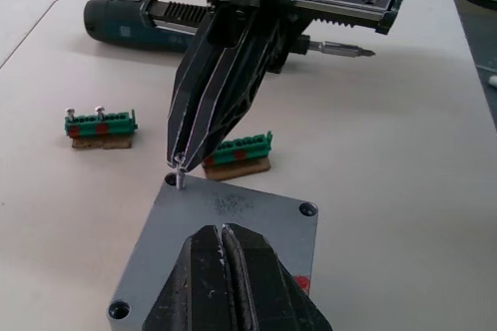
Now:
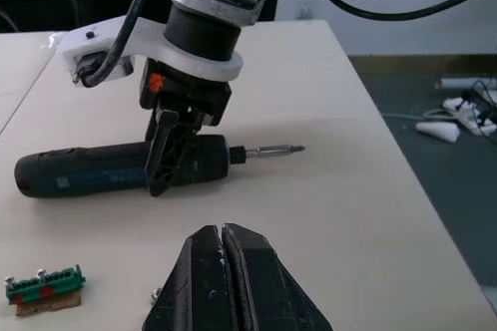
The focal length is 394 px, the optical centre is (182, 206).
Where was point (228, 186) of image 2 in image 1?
[288, 71]
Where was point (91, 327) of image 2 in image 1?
[136, 173]
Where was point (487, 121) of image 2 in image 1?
out of view
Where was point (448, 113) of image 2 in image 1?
out of view
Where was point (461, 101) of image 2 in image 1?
out of view
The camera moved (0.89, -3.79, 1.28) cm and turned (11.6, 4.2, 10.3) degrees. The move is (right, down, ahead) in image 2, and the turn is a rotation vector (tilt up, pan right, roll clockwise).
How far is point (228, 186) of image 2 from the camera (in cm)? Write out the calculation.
In image 1: (288, 71)
Lens distortion: small
Without the rotation = (288, 71) rotated by (-11.6, -4.2, -10.3) degrees = (236, 143)
Shift in y = 143 - 186 = -43 px
Pixels from centre = 143 - 206 = -63 px
Depth = (focal length * move down - pixels from centre * move ahead) / shift = (394 * (-3.79) - (-63) * 1.28) / (-43) = (-1493.26 - (-80.64)) / (-43) = -1412.62 / (-43) = 32.9 cm
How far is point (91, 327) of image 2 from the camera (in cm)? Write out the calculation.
In image 1: (136, 173)
Lens distortion: small
Without the rotation = (136, 173) rotated by (-11.6, -4.2, -10.3) degrees = (108, 264)
Shift in y = 264 - 327 = -63 px
Pixels from centre = 264 - 206 = 58 px
Depth = (focal length * move down - pixels from centre * move ahead) / shift = (394 * (-3.79) - 58 * 1.28) / (-63) = (-1493.26 - 74.24) / (-63) = -1567.5 / (-63) = 24.9 cm
